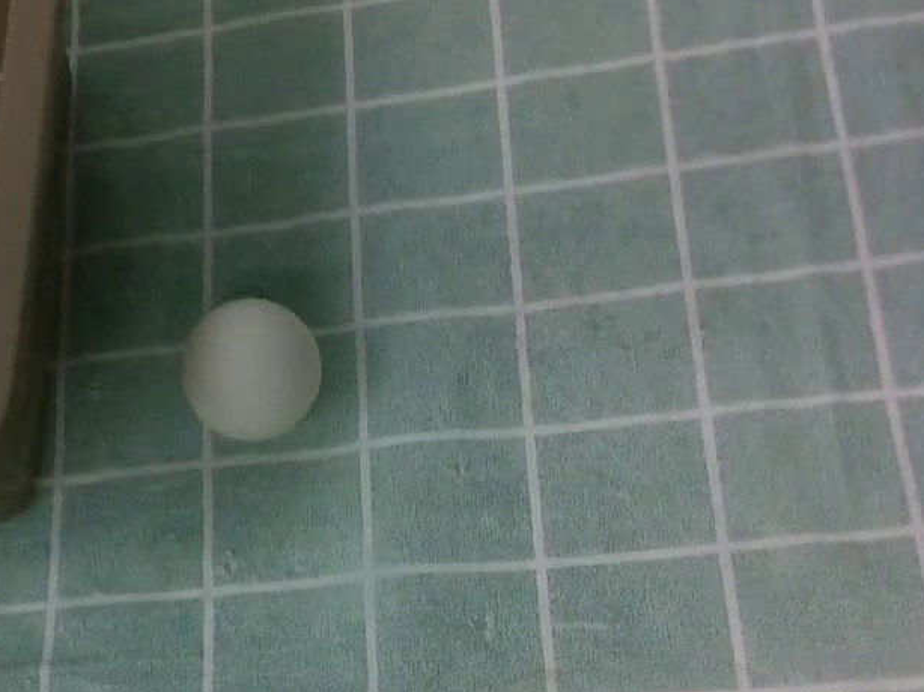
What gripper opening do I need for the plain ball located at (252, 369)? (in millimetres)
40
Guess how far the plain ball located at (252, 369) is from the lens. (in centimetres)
38.1
